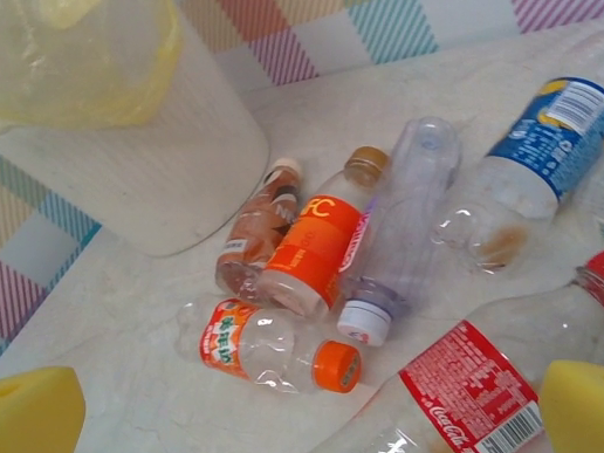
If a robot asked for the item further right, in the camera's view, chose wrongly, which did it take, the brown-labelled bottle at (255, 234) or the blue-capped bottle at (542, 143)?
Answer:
the brown-labelled bottle
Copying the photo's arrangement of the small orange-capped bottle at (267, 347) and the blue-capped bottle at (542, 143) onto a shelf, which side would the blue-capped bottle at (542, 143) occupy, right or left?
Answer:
right
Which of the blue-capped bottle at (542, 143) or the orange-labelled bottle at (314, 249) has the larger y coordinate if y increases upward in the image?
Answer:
the blue-capped bottle
